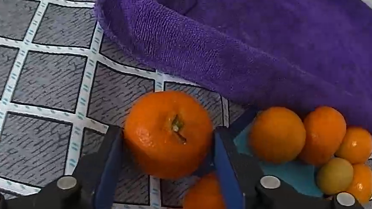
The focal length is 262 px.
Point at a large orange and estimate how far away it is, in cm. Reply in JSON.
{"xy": [168, 139], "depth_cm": 10.5}
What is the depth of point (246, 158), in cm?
9.2
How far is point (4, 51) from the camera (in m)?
0.130
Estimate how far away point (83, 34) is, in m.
0.148
